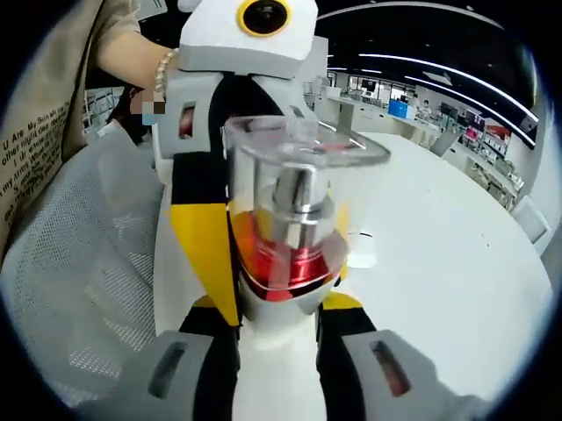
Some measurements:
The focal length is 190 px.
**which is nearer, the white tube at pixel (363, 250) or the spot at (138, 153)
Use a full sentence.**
Weighing the white tube at pixel (363, 250) against the spot at (138, 153) for camera distance, the nearer is the white tube at pixel (363, 250).

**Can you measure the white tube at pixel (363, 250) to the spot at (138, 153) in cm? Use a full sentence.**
The spot at (138, 153) lies at a distance from the white tube at pixel (363, 250) of about 43.9 cm.

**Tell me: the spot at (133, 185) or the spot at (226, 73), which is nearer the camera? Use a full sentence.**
In this photo, of the spot at (133, 185) and the spot at (226, 73), the one closer to the camera is the spot at (226, 73).

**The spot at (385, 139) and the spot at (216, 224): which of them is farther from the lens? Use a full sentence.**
As for the spot at (385, 139) and the spot at (216, 224), the farther away is the spot at (385, 139).

